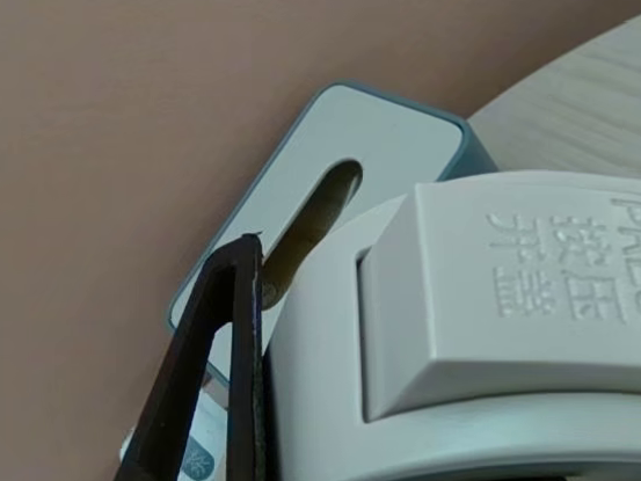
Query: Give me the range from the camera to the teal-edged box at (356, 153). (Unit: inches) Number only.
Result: 17.1
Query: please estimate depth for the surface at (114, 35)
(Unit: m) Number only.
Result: 0.392
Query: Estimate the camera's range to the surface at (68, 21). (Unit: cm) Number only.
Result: 37.5
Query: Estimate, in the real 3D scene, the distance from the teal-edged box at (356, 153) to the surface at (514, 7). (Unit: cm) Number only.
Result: 17.6
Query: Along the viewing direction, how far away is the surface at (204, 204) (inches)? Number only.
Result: 18.6
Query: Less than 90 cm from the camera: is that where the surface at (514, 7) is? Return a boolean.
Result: true
